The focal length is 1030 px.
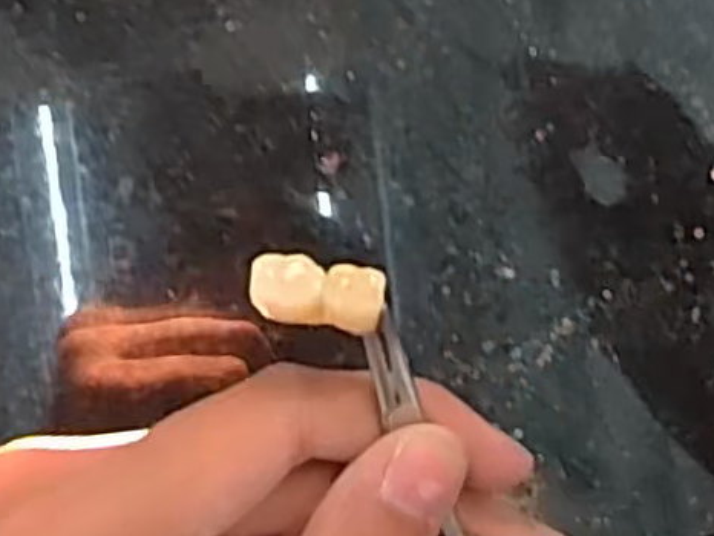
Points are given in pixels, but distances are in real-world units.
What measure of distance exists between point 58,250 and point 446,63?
0.101 meters

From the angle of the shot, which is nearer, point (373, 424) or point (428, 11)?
point (373, 424)

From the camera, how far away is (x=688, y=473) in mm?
267

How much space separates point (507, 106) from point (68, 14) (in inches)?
4.14

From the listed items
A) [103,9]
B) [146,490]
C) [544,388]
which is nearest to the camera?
[146,490]

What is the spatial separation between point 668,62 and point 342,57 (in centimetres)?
8.0

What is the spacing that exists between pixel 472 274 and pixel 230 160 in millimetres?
65

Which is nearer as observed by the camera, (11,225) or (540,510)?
(11,225)

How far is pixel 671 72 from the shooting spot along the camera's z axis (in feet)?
0.832

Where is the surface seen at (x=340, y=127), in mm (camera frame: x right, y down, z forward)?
(-4, -33, 243)

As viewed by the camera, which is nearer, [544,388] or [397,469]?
[397,469]

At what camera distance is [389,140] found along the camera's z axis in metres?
0.245

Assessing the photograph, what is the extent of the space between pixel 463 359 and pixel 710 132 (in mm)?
82

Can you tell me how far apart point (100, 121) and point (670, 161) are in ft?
0.453

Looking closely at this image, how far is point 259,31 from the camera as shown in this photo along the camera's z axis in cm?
23.7

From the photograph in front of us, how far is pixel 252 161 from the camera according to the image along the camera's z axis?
0.787 ft

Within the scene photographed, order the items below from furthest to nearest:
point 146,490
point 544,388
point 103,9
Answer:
1. point 544,388
2. point 103,9
3. point 146,490

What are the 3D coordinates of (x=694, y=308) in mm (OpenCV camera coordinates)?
(84, 10, 263)

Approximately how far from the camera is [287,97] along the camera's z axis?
23.9cm

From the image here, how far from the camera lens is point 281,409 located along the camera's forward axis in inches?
6.10

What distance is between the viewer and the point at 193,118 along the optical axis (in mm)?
237

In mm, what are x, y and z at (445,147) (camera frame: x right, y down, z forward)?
(21, -29, 247)

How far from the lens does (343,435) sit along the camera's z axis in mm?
159
